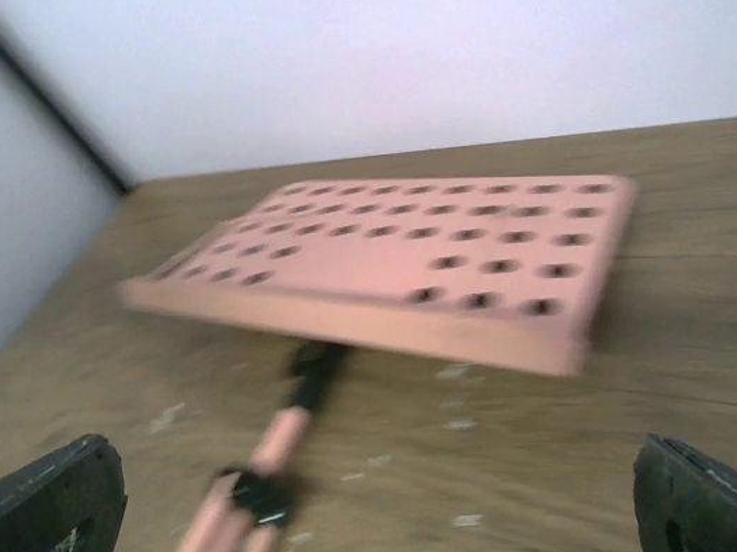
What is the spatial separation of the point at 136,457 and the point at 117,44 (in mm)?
499

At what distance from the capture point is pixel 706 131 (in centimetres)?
48.7

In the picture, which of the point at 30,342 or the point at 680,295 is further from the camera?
the point at 30,342

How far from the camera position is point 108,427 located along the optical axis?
0.531 metres

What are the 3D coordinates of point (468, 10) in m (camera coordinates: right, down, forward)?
(0.091, -0.243, 0.497)

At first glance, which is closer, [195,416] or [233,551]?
[233,551]

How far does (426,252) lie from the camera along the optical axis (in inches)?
18.12

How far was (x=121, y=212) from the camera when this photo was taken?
0.835m

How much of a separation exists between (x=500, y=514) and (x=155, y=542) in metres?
0.268

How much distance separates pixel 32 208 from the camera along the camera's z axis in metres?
0.804

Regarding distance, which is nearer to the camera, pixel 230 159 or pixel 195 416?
pixel 195 416

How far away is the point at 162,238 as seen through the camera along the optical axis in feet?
2.419

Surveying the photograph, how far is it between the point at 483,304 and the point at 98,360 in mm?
448

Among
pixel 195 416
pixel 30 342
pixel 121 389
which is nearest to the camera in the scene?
pixel 195 416

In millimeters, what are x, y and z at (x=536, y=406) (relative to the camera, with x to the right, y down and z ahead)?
(117, 90, 379)

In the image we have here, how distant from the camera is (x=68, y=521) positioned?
0.079 meters

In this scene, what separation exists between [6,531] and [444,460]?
0.341 m

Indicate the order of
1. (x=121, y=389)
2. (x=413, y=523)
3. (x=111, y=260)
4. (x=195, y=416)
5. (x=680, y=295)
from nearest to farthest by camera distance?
(x=413, y=523)
(x=680, y=295)
(x=195, y=416)
(x=121, y=389)
(x=111, y=260)

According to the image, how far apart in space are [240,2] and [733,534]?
2.045 ft

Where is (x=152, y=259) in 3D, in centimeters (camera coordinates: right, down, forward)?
(-28.1, -2.2, 71.0)

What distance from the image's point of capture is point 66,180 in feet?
2.786

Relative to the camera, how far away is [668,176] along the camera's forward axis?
47.0 cm

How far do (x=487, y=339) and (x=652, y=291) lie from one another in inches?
6.42
